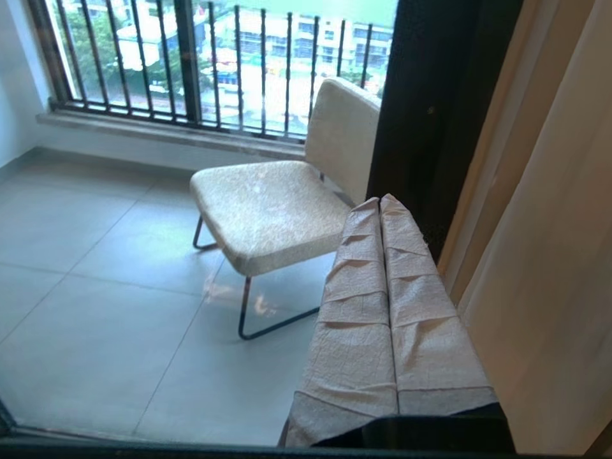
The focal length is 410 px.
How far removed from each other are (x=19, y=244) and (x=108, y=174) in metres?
0.561

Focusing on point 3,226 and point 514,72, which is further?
point 3,226

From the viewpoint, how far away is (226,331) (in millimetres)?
1541

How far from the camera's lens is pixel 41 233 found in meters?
1.915

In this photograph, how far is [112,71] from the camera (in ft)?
7.052

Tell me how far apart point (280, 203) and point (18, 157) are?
162.0 centimetres

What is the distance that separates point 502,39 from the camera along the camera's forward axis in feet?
1.307

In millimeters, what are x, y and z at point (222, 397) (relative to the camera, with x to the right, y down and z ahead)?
(-269, 549, 1349)

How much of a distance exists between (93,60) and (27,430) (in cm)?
170.3

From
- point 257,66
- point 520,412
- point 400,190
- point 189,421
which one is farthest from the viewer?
point 257,66

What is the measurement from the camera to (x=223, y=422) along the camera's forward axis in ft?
4.226

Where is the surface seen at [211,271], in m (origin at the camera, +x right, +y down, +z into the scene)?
(-0.388, 0.182, 1.752)

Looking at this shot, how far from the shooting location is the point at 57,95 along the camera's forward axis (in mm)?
2283

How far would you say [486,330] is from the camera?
1.320ft

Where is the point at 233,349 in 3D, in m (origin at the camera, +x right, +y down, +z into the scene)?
(-0.254, 0.433, 1.485)

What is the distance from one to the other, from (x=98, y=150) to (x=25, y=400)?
137.1 cm

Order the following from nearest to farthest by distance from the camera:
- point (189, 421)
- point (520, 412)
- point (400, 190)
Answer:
1. point (520, 412)
2. point (400, 190)
3. point (189, 421)

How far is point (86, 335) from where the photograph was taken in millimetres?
1531

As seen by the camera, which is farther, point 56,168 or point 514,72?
point 56,168

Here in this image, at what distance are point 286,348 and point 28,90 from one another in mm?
1878

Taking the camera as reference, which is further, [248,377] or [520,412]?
[248,377]

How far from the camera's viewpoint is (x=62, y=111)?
2.277 m

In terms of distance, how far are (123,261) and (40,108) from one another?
3.521 ft
